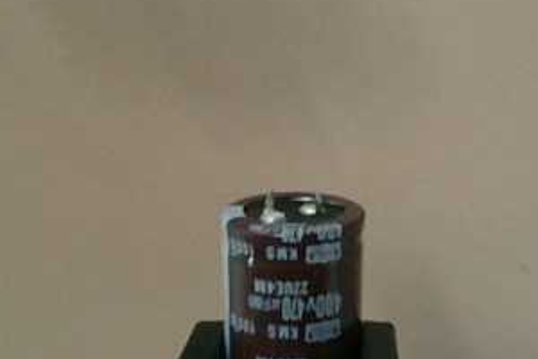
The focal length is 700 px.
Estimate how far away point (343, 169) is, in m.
0.271
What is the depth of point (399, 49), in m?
0.262
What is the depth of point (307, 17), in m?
0.267
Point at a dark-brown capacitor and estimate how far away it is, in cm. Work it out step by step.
Location: (293, 306)
Edge pixels: (226, 318), (361, 318)
Span in the image = 361 - 226 = 135 px
Actual span ≈ 2.7 cm
Distance = focal length · actual span / span in the image = 700 · 2.7 / 135 = 14.0 cm
